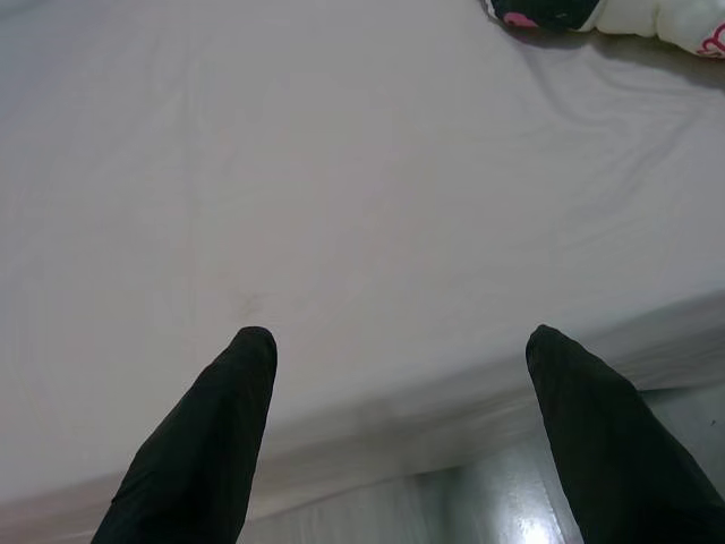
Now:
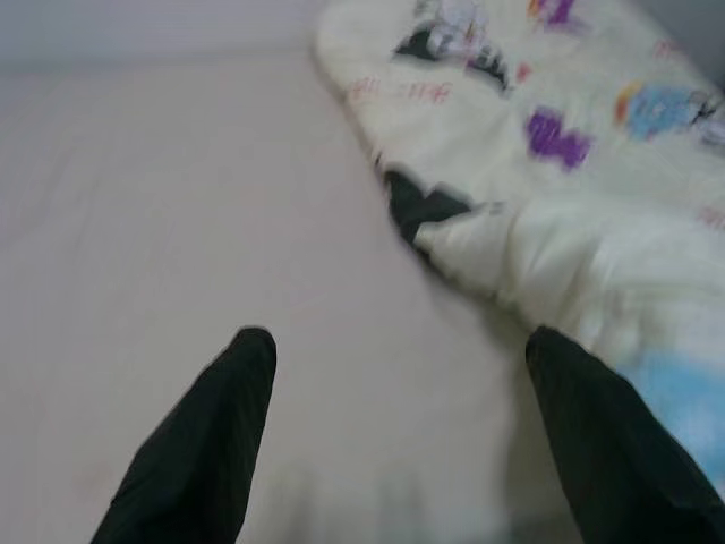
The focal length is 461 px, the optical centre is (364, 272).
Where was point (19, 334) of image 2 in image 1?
[155, 213]
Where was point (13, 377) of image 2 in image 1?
[159, 247]
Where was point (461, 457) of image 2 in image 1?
[599, 251]
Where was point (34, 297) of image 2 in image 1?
[159, 181]
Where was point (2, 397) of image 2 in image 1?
[156, 263]
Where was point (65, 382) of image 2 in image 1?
[201, 244]
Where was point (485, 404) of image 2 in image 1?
[622, 195]
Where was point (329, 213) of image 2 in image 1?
[415, 40]
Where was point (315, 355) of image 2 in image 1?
[425, 180]
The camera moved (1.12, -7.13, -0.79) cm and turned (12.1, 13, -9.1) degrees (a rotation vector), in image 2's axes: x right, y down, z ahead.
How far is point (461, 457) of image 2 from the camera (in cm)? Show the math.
Match in image 1: (599, 251)
Lens distortion: small
Without the rotation = (599, 251) rotated by (-12.1, -13, 9.1) degrees = (475, 374)
Disparity in y = 374 - 457 = -83 px
Pixels from centre = 374 - 272 = 102 px
Depth = (focal length × move down - pixels from centre × move ahead) / disparity = (461 × (-7.13) - 102 × (-0.79)) / (-83) = (-3286.93 - (-80.58)) / (-83) = -3206.35 / (-83) = 38.6 cm
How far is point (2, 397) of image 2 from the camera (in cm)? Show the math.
Match in image 1: (156, 263)
Lens distortion: small
Without the rotation = (156, 263) rotated by (-12.1, -13, 9.1) degrees = (6, 320)
Disparity in y = 320 - 397 = -77 px
Pixels from centre = 320 - 272 = 48 px
Depth = (focal length × move down - pixels from centre × move ahead) / disparity = (461 × (-7.13) - 48 × (-0.79)) / (-77) = (-3286.93 - (-37.92)) / (-77) = -3249.01 / (-77) = 42.2 cm
